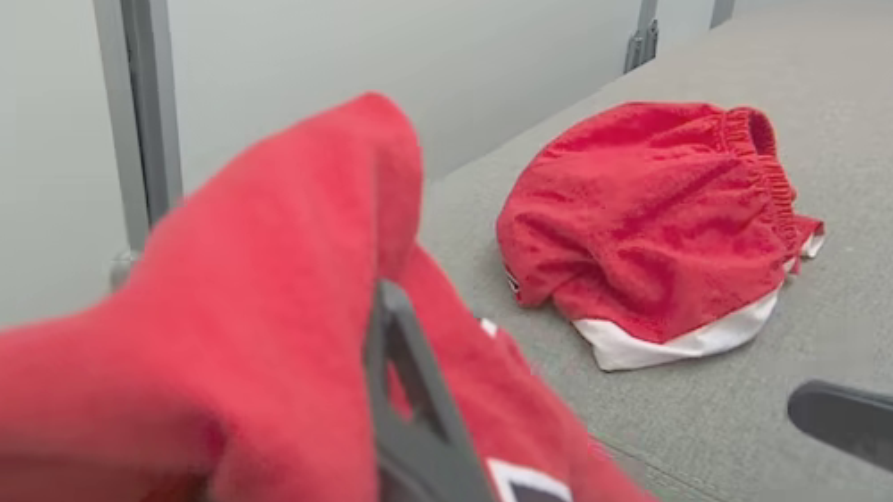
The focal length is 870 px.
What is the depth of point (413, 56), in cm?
102.9
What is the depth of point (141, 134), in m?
0.761
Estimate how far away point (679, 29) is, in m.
1.556
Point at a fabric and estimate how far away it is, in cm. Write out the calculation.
Location: (656, 236)
Endpoints: (521, 301), (785, 171)
Apparent span = √((785 - 521)² + (301 - 171)²) = 294 px
Physical span ≈ 15.9 cm
Depth = focal length · physical span / apparent span = 870 · 15.9 / 294 = 47.1 cm
